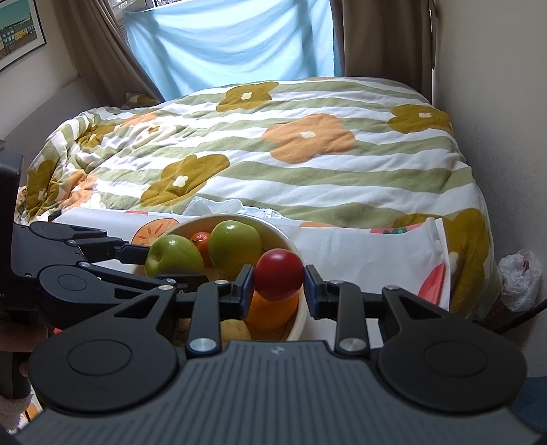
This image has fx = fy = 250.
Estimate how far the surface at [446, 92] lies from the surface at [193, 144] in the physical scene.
I get 111.2 centimeters.
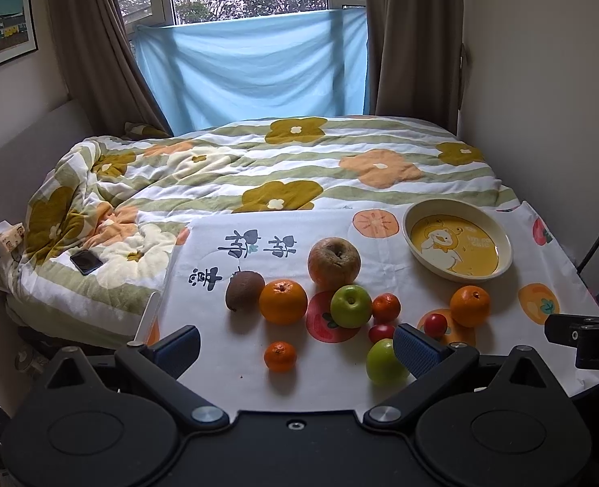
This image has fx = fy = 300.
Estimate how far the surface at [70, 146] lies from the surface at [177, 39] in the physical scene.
I get 81.9 centimeters.
